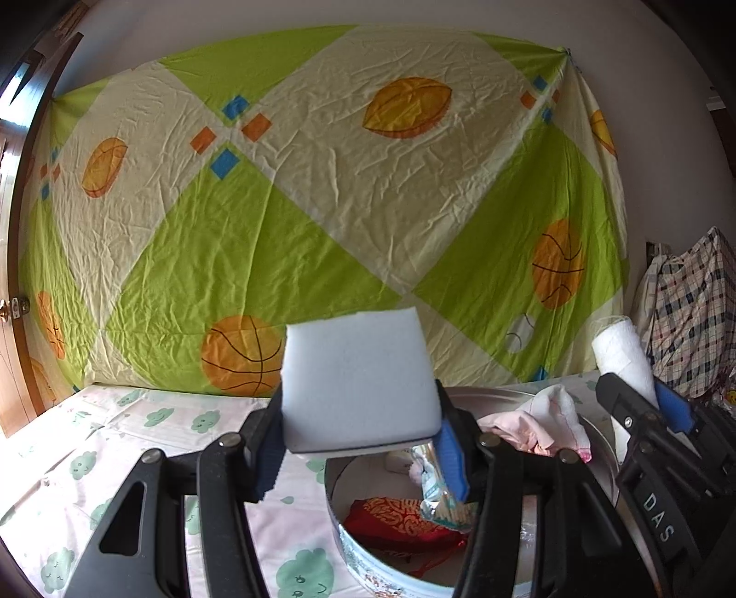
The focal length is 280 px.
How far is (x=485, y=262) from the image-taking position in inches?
16.26

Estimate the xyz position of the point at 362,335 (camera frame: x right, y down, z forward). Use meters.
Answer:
(0.001, 0.008, 0.113)

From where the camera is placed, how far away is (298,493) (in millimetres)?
240

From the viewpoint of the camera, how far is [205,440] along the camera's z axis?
314 millimetres

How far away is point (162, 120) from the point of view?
30.4cm

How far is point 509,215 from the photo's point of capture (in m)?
0.391

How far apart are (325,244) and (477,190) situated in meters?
0.239

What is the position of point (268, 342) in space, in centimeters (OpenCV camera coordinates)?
(-13.3, 4.2, 39.7)

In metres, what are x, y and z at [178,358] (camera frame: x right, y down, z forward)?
(-0.301, 0.072, 0.394)

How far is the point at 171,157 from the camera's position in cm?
32.2

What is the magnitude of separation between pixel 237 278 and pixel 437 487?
35.1 centimetres

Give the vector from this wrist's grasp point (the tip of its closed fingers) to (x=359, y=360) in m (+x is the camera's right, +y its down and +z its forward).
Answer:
(0.000, -0.017, -0.025)

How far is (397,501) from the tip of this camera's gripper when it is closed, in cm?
11.6

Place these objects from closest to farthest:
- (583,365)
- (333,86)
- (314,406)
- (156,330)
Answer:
(314,406) → (333,86) → (156,330) → (583,365)

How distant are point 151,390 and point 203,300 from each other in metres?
0.251

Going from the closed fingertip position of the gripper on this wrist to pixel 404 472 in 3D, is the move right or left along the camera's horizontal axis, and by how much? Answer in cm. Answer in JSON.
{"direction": "right", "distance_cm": 4.7}

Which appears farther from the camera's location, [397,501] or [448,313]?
[448,313]

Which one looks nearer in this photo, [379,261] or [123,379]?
[379,261]

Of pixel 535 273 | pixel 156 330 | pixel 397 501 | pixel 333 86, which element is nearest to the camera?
pixel 397 501

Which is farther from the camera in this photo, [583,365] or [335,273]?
[583,365]

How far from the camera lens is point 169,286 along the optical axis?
0.364 meters

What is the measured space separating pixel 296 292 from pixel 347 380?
0.296 metres

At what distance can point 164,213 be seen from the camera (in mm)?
339

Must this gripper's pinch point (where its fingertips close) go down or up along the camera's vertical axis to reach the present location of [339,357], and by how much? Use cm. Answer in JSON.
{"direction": "up", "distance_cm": 1.8}

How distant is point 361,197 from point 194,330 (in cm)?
31.8

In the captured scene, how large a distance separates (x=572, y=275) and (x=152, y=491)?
589 mm

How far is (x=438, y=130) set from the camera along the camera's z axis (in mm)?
344
